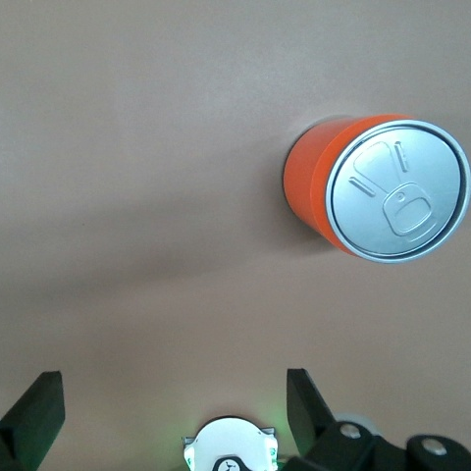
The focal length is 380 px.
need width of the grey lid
16.3 cm
